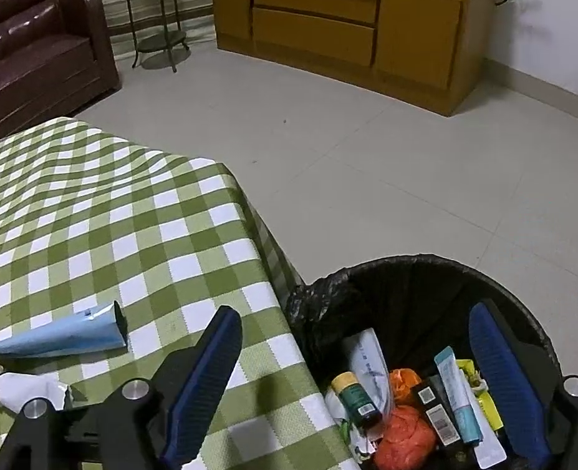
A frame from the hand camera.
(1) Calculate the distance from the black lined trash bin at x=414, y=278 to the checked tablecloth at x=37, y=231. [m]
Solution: approx. 0.283 m
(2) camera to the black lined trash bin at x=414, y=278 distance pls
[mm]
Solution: approx. 303 mm
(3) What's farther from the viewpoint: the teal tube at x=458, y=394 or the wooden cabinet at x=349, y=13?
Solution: the wooden cabinet
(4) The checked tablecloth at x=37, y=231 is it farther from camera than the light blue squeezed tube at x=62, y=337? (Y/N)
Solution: Y
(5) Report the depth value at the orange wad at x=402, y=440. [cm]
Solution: approx. 26.0 cm
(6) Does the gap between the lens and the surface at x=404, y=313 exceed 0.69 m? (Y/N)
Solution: N
